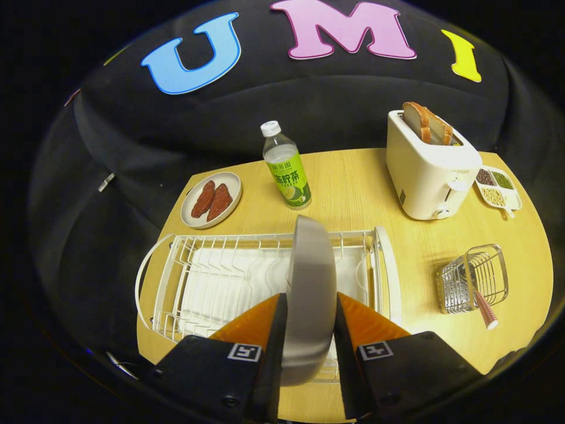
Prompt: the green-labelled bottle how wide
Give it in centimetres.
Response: About 5.5cm

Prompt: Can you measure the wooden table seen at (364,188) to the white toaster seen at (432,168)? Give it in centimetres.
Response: About 19.8cm

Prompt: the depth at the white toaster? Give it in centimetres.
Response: About 22.0cm

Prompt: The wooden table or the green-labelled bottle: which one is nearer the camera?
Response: The green-labelled bottle

